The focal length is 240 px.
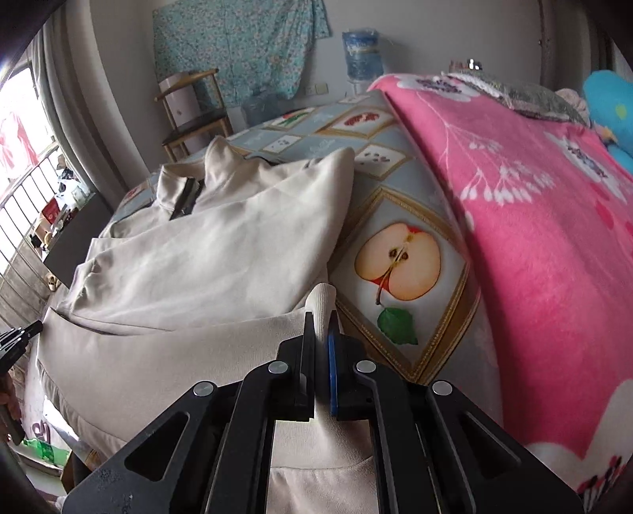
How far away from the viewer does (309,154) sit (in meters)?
0.334

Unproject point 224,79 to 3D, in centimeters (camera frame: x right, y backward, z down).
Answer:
(-73.8, -135.1, -135.7)

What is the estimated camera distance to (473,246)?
0.641 feet

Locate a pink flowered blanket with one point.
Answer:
(534, 222)

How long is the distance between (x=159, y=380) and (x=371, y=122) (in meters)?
0.420

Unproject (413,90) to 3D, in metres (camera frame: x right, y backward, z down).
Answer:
(0.202, -0.422, -0.379)

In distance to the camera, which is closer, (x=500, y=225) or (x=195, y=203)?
(x=500, y=225)

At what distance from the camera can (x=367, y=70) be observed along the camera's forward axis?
125.1 centimetres

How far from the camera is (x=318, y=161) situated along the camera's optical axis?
268 mm

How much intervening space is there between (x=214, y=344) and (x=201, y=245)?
11.3cm

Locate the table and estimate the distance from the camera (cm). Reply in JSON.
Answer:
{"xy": [412, 186], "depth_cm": 22.2}

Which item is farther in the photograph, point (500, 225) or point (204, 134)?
point (204, 134)

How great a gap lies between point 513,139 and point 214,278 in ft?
1.516

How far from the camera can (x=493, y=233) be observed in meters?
0.181

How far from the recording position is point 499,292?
0.515 feet

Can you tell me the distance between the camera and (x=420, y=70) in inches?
52.48

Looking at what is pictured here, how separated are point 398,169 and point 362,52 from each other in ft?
5.074

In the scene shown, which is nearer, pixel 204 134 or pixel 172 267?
pixel 172 267

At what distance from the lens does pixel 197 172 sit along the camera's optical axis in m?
0.341
